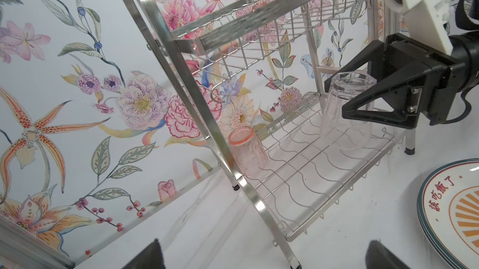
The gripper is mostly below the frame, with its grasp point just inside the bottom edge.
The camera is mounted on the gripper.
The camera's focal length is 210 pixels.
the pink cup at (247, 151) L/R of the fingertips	left
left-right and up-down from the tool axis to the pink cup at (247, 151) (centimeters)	3.2 to the left; 12.6 down
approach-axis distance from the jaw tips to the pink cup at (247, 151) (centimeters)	30.2
